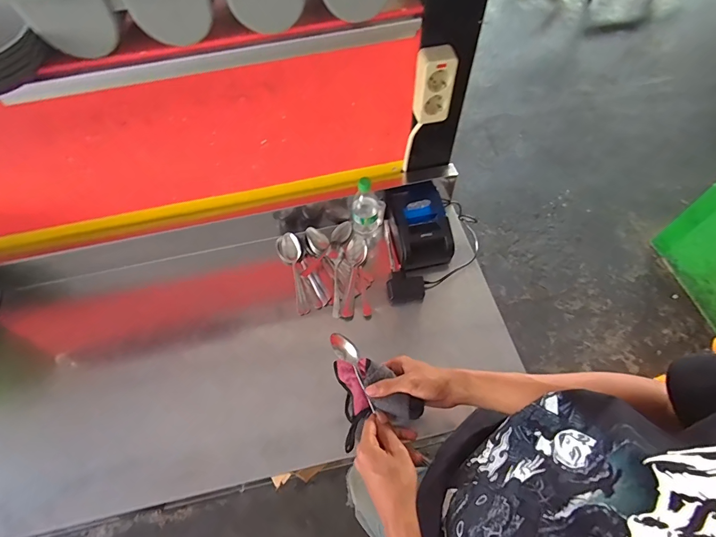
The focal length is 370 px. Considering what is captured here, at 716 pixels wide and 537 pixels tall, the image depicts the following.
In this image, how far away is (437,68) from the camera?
1.886ft

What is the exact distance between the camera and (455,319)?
2.415ft

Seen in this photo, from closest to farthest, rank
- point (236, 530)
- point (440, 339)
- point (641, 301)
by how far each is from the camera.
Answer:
point (440, 339) < point (236, 530) < point (641, 301)

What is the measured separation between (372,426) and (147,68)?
589 millimetres

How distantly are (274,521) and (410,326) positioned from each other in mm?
1001

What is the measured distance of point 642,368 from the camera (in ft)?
4.999

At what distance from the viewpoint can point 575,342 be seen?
1.589 metres

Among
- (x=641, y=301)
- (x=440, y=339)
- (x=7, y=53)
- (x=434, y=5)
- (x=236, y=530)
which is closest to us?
(x=7, y=53)

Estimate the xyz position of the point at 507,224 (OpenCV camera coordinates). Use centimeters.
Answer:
(75.8, -22.3, 188.9)

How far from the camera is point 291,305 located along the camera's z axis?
0.866m

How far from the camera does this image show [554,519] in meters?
0.304

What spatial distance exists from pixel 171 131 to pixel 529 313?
154.1cm

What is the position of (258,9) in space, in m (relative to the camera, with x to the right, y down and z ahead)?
(-0.131, -0.338, 0.487)

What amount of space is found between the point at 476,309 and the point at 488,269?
1.141 metres

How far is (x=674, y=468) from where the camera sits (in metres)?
0.234

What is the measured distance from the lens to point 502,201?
77.44 inches

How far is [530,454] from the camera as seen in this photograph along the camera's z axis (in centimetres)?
39.7

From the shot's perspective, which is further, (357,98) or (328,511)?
(328,511)

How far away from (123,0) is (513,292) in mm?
1699

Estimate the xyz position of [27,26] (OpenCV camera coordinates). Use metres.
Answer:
(-0.405, -0.297, 0.457)

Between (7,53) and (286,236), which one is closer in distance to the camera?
(7,53)
